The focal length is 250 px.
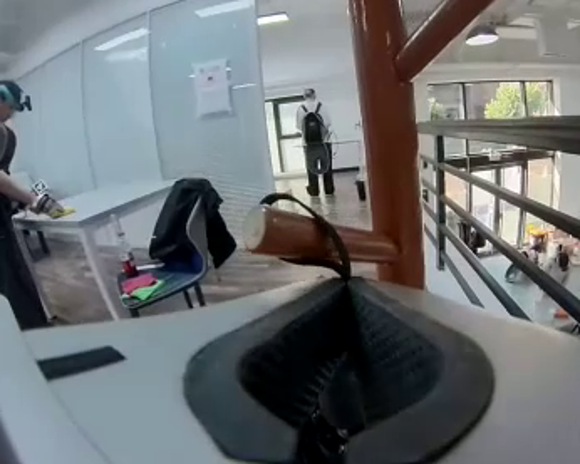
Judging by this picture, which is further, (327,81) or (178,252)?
(327,81)

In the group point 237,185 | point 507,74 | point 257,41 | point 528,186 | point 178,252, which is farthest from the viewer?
point 528,186

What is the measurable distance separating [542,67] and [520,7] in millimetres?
1492

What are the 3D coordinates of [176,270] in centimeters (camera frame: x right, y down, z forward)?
(-56.9, 20.8, 132.3)

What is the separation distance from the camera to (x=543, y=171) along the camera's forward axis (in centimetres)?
359.9

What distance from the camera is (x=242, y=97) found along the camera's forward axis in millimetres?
1943

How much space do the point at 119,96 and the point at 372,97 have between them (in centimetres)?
307.0

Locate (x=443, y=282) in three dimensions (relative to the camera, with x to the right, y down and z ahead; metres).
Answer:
(0.847, 0.331, 1.319)

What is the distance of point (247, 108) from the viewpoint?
1.968 m

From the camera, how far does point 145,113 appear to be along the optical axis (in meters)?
2.226

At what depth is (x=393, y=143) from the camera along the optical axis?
4.88 inches

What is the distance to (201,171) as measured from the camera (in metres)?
2.319

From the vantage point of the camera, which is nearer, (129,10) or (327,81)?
(129,10)

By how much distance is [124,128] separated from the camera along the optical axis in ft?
7.723

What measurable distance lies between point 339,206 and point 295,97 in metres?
2.147

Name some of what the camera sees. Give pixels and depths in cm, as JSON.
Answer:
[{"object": "coat stand", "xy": [371, 30], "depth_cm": 10.2}]

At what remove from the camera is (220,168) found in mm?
2259

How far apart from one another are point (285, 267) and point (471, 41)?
12.473 ft
